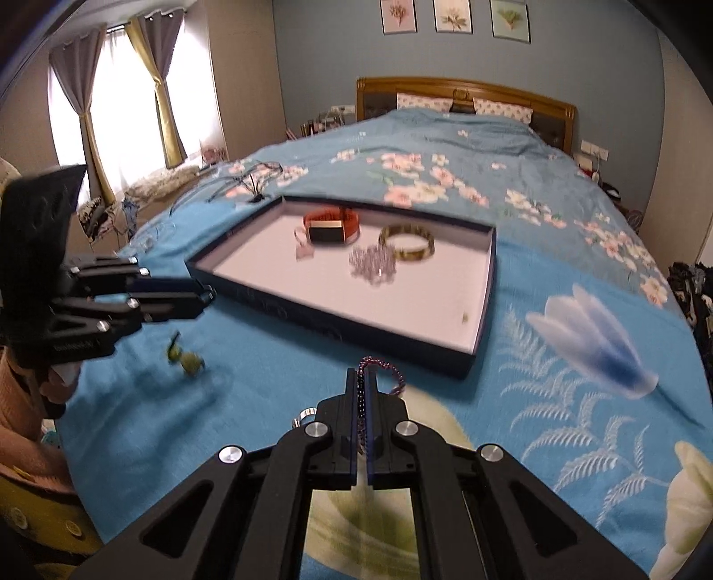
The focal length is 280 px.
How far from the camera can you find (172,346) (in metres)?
0.203

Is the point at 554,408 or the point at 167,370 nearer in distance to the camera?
the point at 554,408

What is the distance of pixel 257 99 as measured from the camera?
6.473 feet

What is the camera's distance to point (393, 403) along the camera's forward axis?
0.320 ft

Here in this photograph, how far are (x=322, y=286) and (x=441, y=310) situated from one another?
4.37 inches

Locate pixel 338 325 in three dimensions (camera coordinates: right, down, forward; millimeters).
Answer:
(-14, 12, 194)

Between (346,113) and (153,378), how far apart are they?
268.2 centimetres

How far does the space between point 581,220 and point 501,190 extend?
0.869ft

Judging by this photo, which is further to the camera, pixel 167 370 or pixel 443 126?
pixel 443 126

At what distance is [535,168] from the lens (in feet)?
2.880

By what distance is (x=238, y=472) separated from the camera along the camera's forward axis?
0.058m

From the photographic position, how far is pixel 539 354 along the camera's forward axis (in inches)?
7.13

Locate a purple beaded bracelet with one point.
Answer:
[395,372]

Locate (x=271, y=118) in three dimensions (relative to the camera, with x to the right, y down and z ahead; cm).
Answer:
(-89.3, -197.8, 222.8)

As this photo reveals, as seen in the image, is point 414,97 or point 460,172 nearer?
point 460,172

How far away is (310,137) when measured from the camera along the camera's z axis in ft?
4.247

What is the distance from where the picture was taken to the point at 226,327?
226 mm

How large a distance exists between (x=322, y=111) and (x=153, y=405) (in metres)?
2.855
